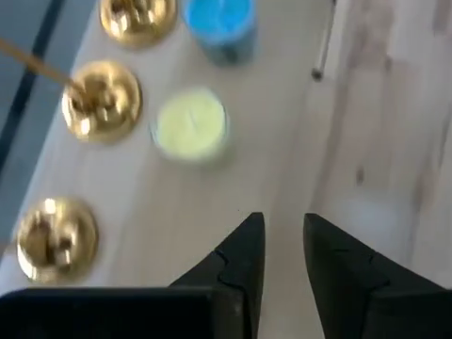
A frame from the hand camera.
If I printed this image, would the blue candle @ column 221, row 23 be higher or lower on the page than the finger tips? higher
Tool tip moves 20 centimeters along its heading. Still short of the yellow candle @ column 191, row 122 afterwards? no
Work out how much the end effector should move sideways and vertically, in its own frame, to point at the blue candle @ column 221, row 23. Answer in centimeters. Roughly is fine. left 3 centimeters, up 8 centimeters
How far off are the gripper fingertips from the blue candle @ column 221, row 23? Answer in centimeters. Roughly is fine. roughly 16 centimeters
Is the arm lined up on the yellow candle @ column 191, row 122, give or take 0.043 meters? no
